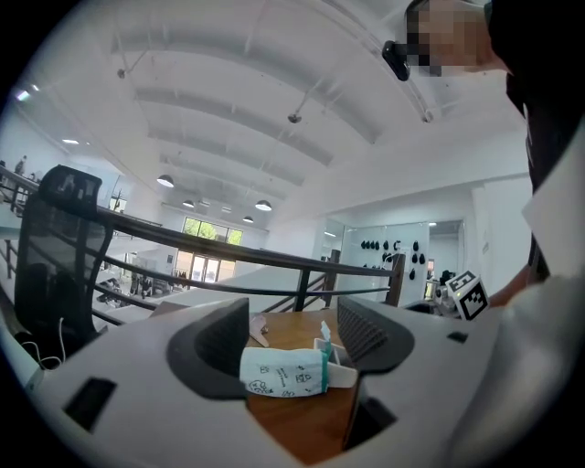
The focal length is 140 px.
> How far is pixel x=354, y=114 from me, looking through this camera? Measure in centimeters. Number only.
203
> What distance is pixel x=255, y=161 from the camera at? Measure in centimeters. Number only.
422
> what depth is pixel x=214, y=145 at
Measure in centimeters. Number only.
360
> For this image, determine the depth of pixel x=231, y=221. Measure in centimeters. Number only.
618
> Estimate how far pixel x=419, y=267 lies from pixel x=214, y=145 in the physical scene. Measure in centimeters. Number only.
682
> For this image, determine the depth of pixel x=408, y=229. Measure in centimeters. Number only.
321
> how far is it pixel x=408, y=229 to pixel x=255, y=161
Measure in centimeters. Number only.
514
